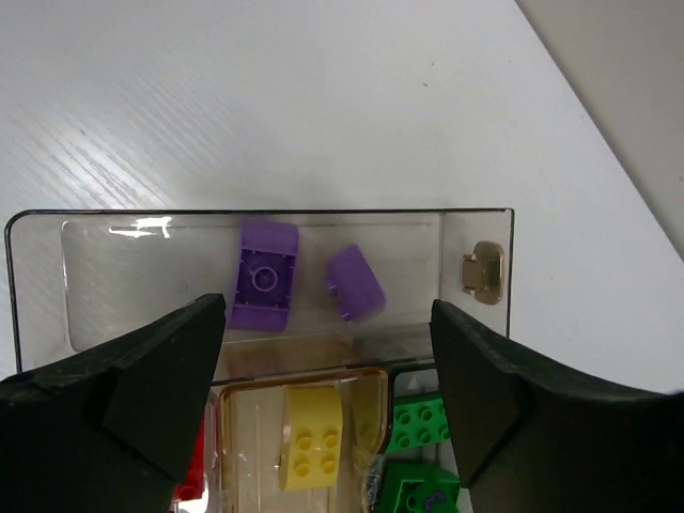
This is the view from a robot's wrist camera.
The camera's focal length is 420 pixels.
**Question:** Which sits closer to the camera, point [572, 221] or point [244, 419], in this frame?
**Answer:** Closer: point [244, 419]

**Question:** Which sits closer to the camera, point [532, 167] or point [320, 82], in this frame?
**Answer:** Closer: point [320, 82]

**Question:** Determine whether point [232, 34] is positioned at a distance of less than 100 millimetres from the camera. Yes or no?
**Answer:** No.

